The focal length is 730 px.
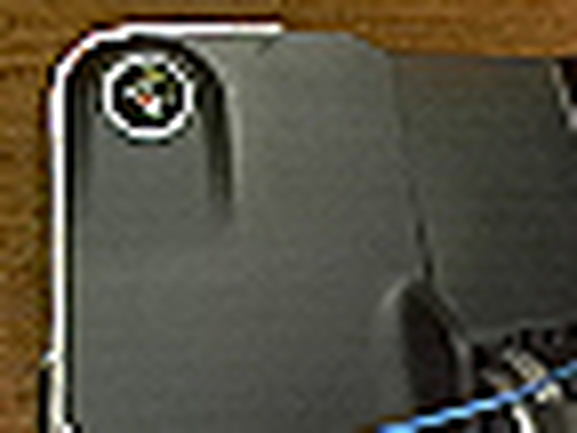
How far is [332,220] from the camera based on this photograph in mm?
482

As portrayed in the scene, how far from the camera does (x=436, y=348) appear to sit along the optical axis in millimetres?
445

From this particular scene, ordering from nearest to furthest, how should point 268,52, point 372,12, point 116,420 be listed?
point 116,420, point 268,52, point 372,12

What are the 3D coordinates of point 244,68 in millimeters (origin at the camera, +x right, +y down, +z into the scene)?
(-28, -101, 502)

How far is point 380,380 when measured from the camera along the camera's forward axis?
0.449 metres

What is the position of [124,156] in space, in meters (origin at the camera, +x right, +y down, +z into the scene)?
(-0.098, -0.037, 0.470)

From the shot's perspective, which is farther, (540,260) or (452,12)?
(452,12)

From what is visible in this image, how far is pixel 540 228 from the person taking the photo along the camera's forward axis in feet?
1.797

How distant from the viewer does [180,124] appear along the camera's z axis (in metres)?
0.477

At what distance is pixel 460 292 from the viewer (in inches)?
20.24

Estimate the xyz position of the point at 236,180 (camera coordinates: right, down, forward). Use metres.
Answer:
(-0.032, -0.023, 0.480)

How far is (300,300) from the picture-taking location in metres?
0.462

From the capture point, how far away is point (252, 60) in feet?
1.658

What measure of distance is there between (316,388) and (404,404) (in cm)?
5.5

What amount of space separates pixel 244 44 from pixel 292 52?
1.32 inches

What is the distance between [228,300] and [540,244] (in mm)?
246

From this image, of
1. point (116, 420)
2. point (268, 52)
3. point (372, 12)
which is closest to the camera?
point (116, 420)

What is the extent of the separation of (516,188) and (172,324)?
28.1 centimetres

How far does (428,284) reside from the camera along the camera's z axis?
48.0cm

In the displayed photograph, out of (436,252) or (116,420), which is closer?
(116,420)

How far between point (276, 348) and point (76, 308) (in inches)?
4.52

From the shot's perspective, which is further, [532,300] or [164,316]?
[532,300]

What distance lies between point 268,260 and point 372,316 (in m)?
0.074
